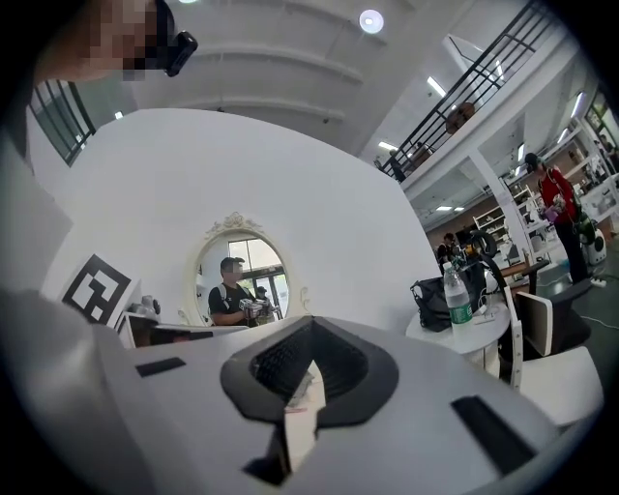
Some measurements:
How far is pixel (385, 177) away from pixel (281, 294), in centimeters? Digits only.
159.1
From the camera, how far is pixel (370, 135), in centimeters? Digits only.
374.6
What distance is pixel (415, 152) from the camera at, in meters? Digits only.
2.829
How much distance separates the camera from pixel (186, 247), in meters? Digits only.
0.568
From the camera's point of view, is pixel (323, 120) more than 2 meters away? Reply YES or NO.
YES
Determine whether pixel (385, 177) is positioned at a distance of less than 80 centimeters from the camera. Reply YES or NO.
NO
